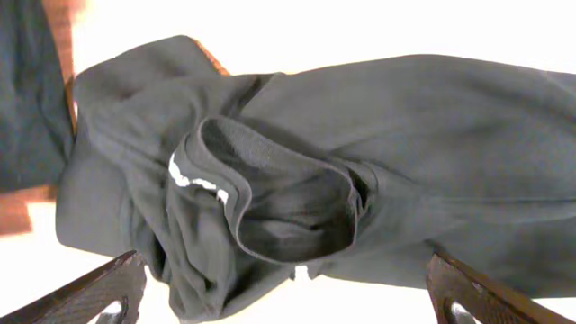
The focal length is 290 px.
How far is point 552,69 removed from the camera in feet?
0.747

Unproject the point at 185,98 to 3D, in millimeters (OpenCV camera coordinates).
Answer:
(-74, -46, 211)

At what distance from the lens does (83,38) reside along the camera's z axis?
20.8 cm

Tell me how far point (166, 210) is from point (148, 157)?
41 millimetres

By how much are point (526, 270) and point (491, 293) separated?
239 mm

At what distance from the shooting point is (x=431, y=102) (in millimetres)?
216

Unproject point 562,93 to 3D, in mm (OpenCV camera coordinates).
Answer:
(210, -53, 222)

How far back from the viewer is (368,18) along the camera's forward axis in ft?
0.707

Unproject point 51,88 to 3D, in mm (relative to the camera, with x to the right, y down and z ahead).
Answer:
(-166, -52, 203)

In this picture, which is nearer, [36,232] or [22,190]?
[22,190]

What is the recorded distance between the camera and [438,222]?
0.228 meters

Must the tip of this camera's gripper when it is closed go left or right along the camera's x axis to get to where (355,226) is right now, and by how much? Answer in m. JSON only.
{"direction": "right", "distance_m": 0.051}

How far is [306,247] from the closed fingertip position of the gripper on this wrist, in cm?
12.7

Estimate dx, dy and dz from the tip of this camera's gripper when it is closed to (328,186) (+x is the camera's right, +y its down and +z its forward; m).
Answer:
(0.030, -0.016, 0.123)

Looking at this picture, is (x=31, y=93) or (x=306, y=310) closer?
(x=31, y=93)

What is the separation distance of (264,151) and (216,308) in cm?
12.6

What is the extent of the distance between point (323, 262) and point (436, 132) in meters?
0.132

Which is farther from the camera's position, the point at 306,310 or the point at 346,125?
the point at 306,310

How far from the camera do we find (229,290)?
22.1 cm

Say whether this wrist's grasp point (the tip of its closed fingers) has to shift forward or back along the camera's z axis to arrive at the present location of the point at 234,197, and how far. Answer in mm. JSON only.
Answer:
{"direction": "forward", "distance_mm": 119}

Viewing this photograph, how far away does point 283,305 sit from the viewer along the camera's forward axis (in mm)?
252

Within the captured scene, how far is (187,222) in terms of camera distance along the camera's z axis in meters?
0.213

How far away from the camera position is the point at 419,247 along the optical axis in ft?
0.759

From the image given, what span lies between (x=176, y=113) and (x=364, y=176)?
0.146 meters

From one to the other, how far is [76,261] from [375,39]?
0.968 feet
